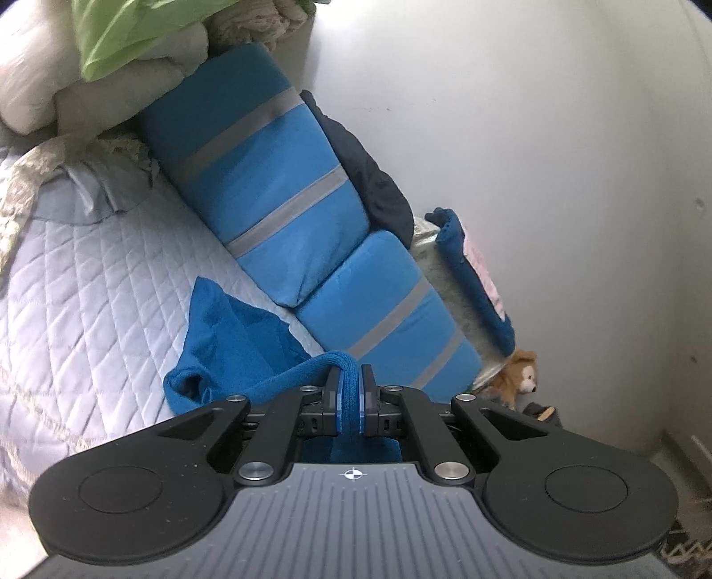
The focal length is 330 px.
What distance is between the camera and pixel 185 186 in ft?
1.911

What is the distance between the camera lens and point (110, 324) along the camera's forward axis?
0.284 metres

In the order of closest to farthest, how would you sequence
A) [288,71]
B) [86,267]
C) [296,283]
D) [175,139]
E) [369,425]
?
[369,425] < [86,267] < [175,139] < [296,283] < [288,71]

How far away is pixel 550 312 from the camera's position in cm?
134.1

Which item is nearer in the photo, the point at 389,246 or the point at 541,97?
the point at 389,246

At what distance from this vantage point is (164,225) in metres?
0.503

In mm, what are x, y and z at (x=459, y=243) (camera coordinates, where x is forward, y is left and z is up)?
(887, -295, 152)

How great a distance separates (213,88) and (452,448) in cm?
68.9

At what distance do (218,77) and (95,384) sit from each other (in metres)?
0.583

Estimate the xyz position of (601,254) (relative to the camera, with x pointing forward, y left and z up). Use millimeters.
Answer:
(1238, -1179, 205)

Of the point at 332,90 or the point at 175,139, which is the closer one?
the point at 175,139

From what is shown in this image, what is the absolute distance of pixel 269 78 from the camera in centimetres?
56.3

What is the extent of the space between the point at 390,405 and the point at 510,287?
1.317 metres

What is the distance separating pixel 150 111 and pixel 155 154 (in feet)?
0.303

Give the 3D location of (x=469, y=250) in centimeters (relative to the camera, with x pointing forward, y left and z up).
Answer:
(92.7, -34.0, 14.0)

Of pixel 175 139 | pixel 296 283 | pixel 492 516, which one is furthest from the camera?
pixel 296 283

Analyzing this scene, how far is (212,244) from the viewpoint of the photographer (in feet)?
2.074

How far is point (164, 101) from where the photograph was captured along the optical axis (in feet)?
1.537

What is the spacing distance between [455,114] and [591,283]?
1035 mm

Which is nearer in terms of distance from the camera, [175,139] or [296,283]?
[175,139]

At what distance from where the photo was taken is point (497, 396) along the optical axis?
1064 millimetres

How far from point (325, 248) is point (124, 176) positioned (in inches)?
17.76

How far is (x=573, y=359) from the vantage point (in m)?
1.499
